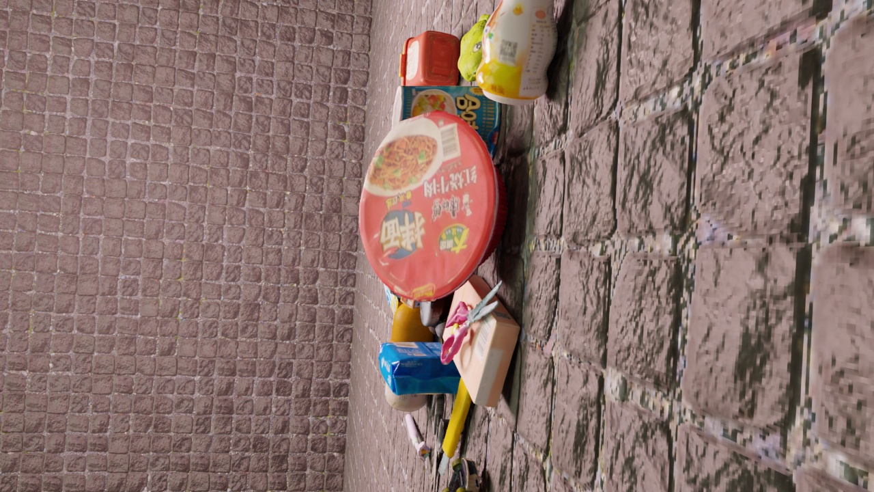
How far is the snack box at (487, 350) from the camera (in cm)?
64.6
